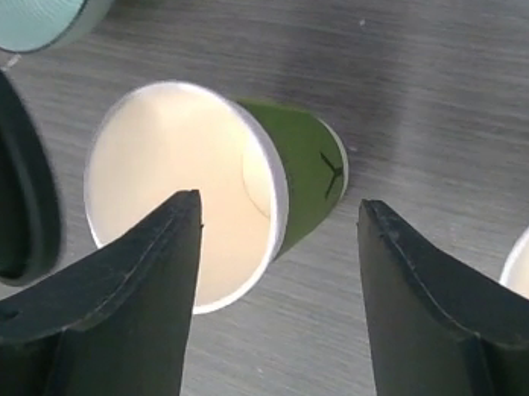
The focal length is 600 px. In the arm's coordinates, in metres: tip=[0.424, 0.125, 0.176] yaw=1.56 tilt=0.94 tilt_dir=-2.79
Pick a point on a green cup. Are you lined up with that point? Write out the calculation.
Green cup: pixel (266, 164)
Where the gripper would land if it went straight down: (425, 173)
Offset right in the picture ~ -0.028 m
Offset up in the picture ~ 0.009 m
Picture right, in the arm's axes = (cos(yaw), sin(yaw)) = (cos(1.56), sin(1.56)) = (0.011, 1.000)
Picture up, in the arm's axes = (-sin(yaw), cos(yaw)) = (-1.000, 0.011)
Move = offset right * picture right + offset up * picture up = -0.028 * (0.011, 1.000) + 0.009 * (-1.000, 0.011) = (-0.009, -0.028) m
Goal = tip + move = (0.424, 0.125) + (-0.009, -0.028) = (0.415, 0.097) m
Length of the move = sqrt((-0.009)**2 + (-0.028)**2) = 0.029 m
Lined up (within 0.02 m)? 0.029 >= 0.02, so no
